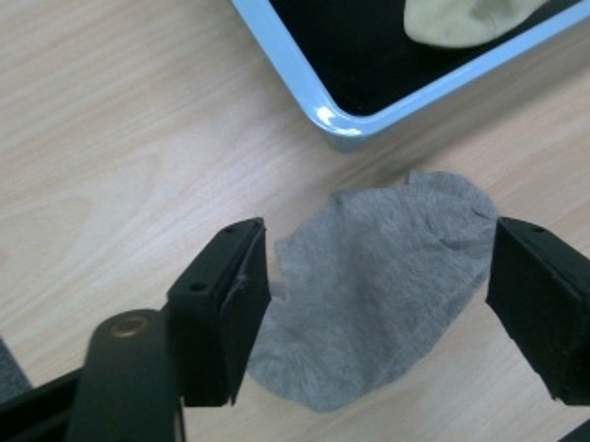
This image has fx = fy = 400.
Depth of the beige sock at (448, 23) from the viewer, in m? Tell me briefly. Answer: 0.202 meters or so.
Hey, how wide's the grey sock at (386, 260), in m? Answer in a sentence. Answer: It's about 0.094 meters across.
If I drew a straight line from the grey sock at (386, 260) to the beige sock at (448, 23), how long would it be, in m? Tell me briefly. Answer: Roughly 0.126 meters.
what length is the grey sock at (386, 260)
Answer in m. Tell me briefly. Answer: Somewhere around 0.156 meters.
